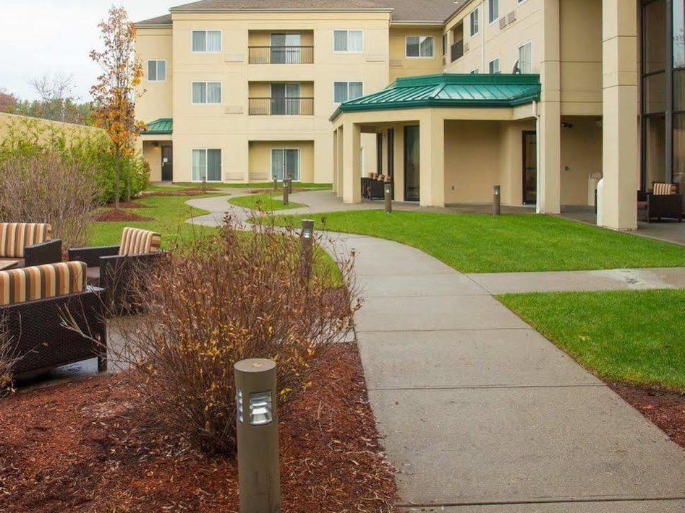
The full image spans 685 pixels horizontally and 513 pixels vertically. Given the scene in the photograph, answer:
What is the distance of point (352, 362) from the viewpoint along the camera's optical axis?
6911 mm

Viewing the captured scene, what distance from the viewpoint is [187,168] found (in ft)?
137

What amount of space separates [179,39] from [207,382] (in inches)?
1548

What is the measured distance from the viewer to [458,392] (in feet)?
19.8

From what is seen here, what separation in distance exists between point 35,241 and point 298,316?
701 centimetres

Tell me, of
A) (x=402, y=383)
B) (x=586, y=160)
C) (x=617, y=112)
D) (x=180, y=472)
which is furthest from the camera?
(x=586, y=160)

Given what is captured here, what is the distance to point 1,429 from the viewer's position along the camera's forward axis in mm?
5026

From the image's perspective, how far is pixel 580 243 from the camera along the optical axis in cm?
1411

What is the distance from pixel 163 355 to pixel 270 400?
1113mm

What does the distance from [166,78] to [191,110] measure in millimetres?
4412

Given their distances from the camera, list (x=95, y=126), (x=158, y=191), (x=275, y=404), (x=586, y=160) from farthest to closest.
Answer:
1. (x=158, y=191)
2. (x=95, y=126)
3. (x=586, y=160)
4. (x=275, y=404)

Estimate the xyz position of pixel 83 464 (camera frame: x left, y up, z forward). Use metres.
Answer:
(1.58, -1.24, 4.49)

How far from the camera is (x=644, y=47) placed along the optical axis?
65.1 feet

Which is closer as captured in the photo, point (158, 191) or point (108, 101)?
point (108, 101)

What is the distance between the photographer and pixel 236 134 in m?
41.2

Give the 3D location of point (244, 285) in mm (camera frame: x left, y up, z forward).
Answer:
(637, -170, 4655)

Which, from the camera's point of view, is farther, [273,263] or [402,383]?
[402,383]

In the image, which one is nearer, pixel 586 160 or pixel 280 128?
pixel 586 160

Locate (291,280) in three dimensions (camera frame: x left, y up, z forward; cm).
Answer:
(37, -16, 513)

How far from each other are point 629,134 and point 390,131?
11779 mm

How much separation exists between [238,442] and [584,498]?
1981 mm

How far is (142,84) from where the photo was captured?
142 ft

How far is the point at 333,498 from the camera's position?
4129 mm
